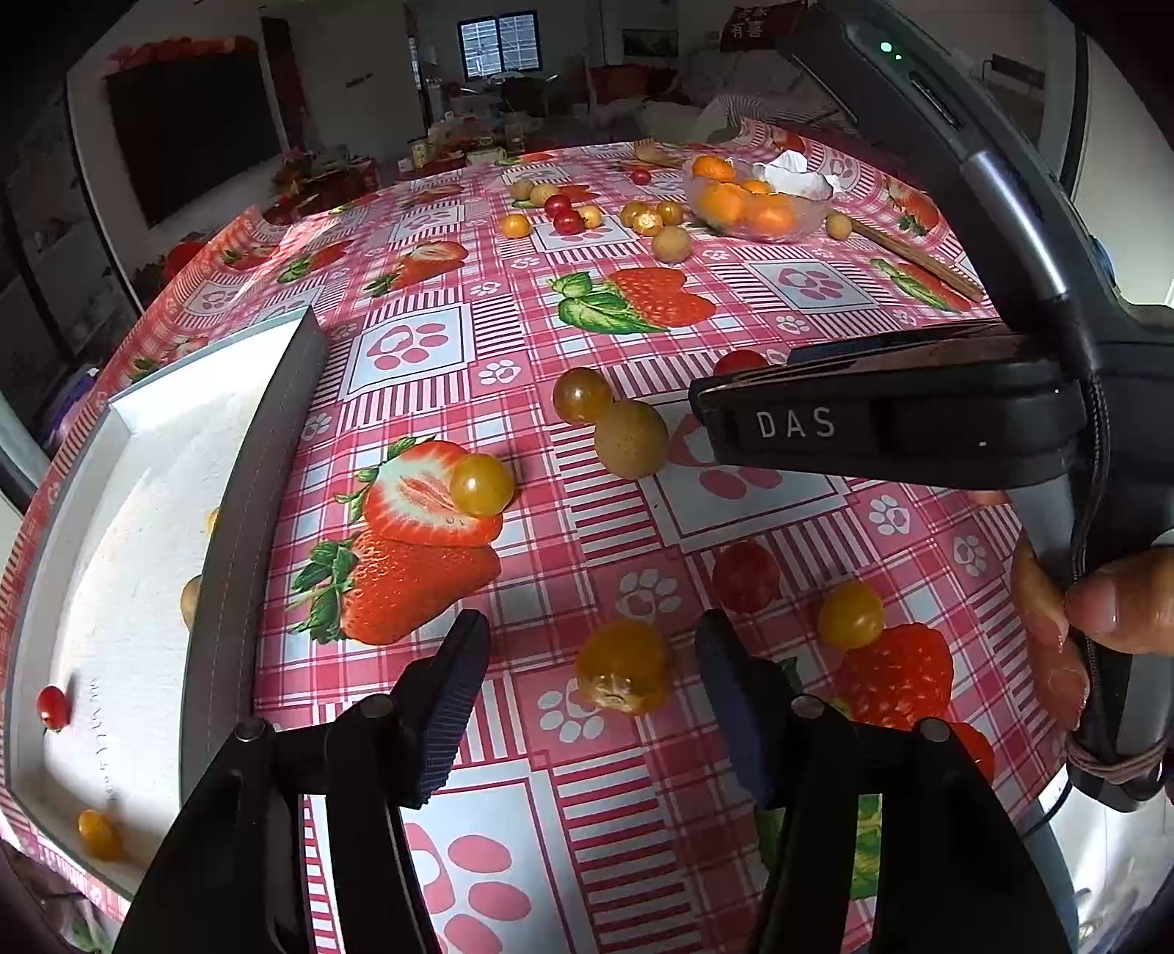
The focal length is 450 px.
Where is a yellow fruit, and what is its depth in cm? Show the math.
Pixel: (629, 432)
Endpoints: (625, 479), (636, 400)
Span in the image = sqrt((636 - 625)^2 + (479 - 400)^2) = 80 px
Physical span: about 2.6 cm
Distance from the camera = focal length * physical span / span in the image = 450 * 2.6 / 80 = 14.6 cm
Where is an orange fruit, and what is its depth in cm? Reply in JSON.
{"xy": [723, 203], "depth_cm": 26.1}
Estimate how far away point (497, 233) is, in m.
0.319
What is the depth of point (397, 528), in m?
0.153
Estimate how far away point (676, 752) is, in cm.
10.5
